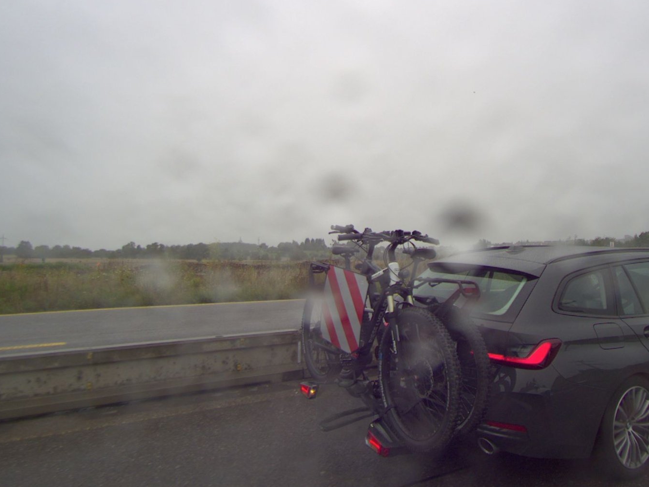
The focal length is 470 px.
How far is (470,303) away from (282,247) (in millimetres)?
1602

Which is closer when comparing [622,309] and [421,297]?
[421,297]

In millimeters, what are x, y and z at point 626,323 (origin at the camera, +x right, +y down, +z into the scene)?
(1975, 506, 2990)

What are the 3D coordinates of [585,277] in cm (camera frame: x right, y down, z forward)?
(193, 24, 339)

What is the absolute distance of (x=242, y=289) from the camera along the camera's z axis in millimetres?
2368

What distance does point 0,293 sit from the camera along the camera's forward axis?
11567 millimetres

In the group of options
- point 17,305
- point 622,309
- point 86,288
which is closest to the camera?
point 622,309

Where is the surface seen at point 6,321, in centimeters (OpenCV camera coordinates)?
(-547, 130, 859)

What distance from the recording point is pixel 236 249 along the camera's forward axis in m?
2.39

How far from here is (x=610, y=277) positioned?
10.3 ft

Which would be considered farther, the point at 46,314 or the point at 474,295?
the point at 46,314

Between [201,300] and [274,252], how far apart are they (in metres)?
9.60

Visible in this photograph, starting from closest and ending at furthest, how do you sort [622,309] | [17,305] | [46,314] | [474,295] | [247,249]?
1. [247,249]
2. [622,309]
3. [474,295]
4. [46,314]
5. [17,305]

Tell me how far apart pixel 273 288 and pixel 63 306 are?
33.3ft

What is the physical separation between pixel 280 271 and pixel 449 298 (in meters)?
0.96

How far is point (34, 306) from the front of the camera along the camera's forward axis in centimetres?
1138

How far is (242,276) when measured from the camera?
2227 mm

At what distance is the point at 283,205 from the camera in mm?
2418

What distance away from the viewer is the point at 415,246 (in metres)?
3.65

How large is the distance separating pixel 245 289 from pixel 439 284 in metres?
1.05

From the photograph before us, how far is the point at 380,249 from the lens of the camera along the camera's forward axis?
3.47m

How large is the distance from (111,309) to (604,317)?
9.18 metres

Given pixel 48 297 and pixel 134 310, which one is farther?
pixel 48 297
